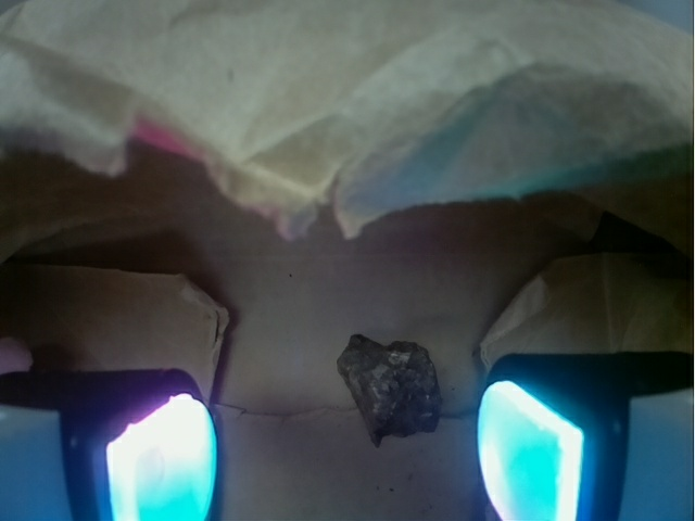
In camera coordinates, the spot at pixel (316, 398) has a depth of 0.137 m.
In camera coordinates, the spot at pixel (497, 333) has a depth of 0.133 m.
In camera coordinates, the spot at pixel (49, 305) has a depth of 0.141 m.
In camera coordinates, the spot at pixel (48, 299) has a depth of 0.142 m.
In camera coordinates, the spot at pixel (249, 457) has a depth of 0.134 m.
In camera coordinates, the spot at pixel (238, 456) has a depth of 0.134 m.
